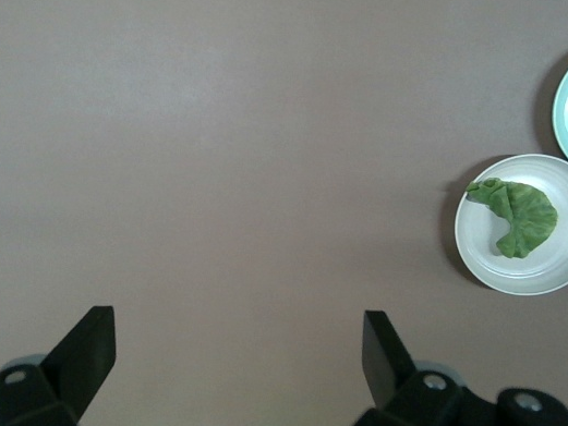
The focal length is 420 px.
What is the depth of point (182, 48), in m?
0.61
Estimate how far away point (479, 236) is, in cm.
59.3
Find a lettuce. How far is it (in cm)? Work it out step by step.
Pixel: (517, 215)
Endpoints: (495, 177), (537, 247)
Apparent span = sqrt((537 - 495)**2 + (247 - 177)**2) = 82 px
Actual span ~ 11.2 cm
Distance = focal length * actual span / apparent span = 420 * 11.2 / 82 = 57.4 cm
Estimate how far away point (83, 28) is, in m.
0.62
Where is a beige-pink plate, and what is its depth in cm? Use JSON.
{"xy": [558, 271], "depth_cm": 58.5}
